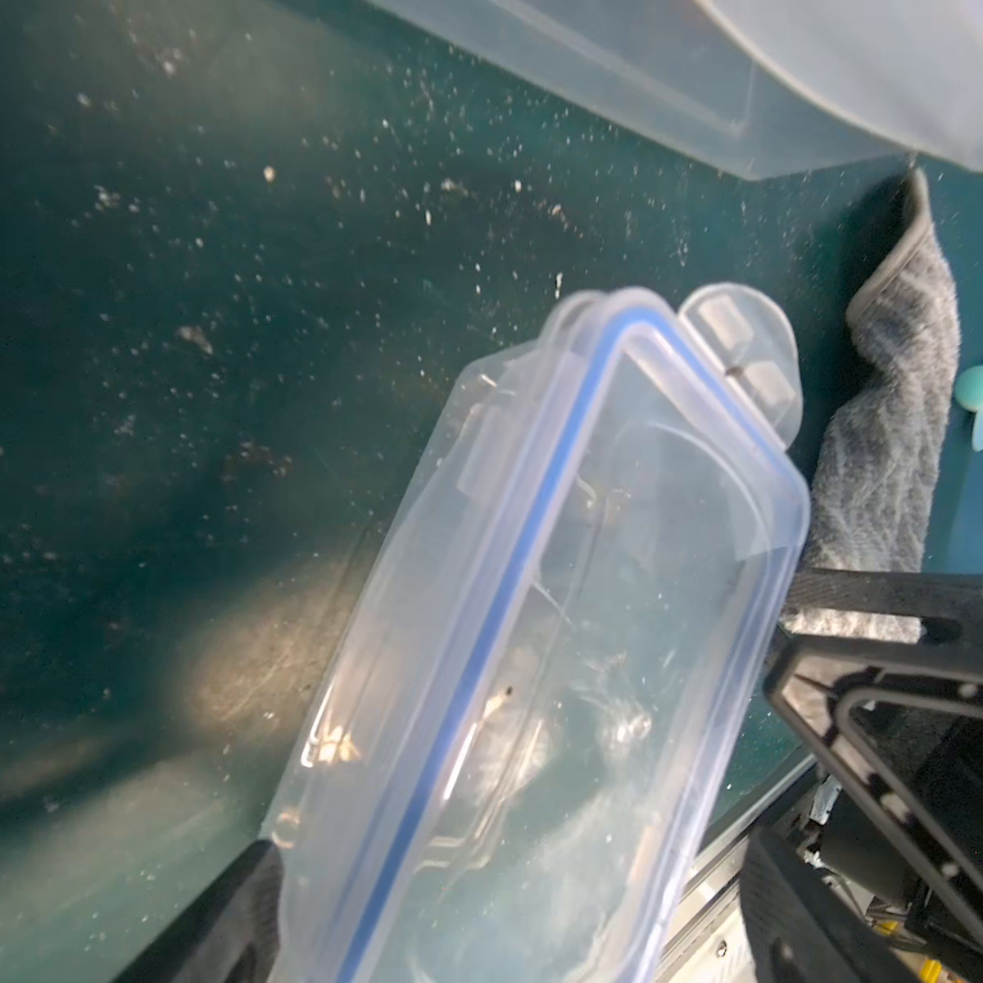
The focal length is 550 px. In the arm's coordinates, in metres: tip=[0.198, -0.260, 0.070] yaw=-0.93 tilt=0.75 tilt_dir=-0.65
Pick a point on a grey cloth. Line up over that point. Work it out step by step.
Grey cloth: pixel (876, 476)
Going straight down, the gripper lands at: (360, 702)
Offset right in the picture: about 0.256 m
Offset up in the picture: about 0.026 m
Picture right, in the arm's axes = (cos(yaw), sin(yaw)) = (cos(-0.93), sin(-0.93)) = (0.598, -0.802)
Picture up, in the arm's axes = (-sin(yaw), cos(yaw)) = (0.802, 0.598)
Move = offset right * picture right + offset up * picture up = 0.256 * (0.598, -0.802) + 0.026 * (0.802, 0.598) = (0.174, -0.190) m
Target = tip + move = (0.198, -0.260) + (0.174, -0.190) = (0.372, -0.450) m
Distance to move = sqrt(0.174^2 + (-0.190)^2) = 0.258 m
Lined up already (within 0.02 m)? 0.258 >= 0.02, so no
